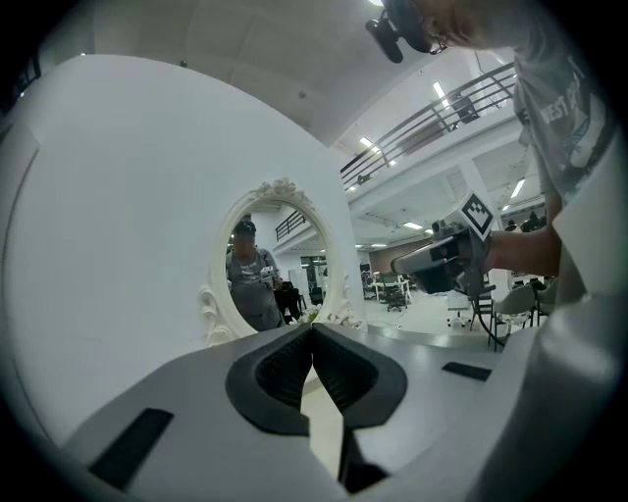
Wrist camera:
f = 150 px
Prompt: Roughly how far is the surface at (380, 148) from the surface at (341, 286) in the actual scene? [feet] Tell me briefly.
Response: roughly 11.5 ft

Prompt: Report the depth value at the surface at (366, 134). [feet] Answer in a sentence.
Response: The camera is 12.9 ft from the surface at (366, 134).

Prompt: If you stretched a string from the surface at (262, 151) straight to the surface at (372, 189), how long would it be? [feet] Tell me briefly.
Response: approx 9.5 ft

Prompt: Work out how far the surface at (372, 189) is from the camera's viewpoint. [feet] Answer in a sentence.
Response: That's 9.6 ft.

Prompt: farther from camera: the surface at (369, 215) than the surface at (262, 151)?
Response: Yes

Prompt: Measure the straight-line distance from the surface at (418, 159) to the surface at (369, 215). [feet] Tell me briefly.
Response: Approximately 7.2 ft.

